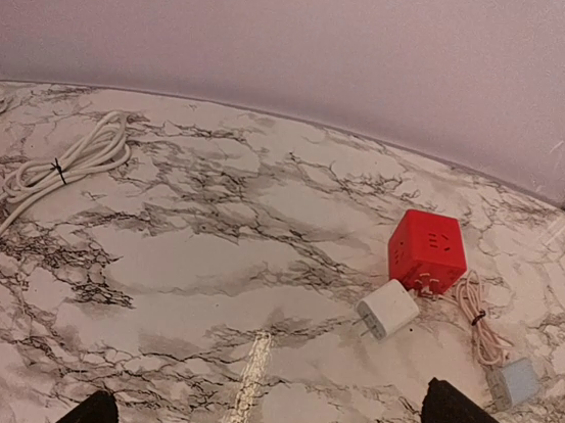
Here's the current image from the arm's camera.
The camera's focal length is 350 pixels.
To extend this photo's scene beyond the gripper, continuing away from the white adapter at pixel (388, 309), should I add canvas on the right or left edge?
left
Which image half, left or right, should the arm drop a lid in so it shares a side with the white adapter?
right
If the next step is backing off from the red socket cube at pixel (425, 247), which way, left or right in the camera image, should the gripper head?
left
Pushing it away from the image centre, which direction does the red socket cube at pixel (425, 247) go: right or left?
right
